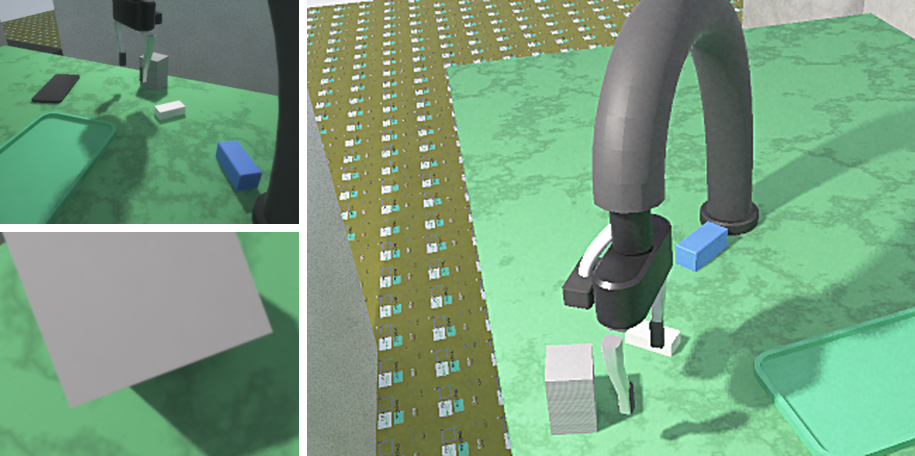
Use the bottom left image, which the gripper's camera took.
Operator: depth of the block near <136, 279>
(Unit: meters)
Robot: 0.090 m.
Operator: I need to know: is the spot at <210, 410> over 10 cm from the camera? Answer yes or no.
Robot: Yes.
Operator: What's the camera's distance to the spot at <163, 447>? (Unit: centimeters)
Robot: 16.7 cm.
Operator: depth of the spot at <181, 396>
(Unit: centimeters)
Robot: 16.7 cm.
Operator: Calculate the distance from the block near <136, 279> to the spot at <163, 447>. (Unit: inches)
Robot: 4.1 in.
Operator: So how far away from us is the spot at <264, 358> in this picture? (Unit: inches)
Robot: 6.4 in.
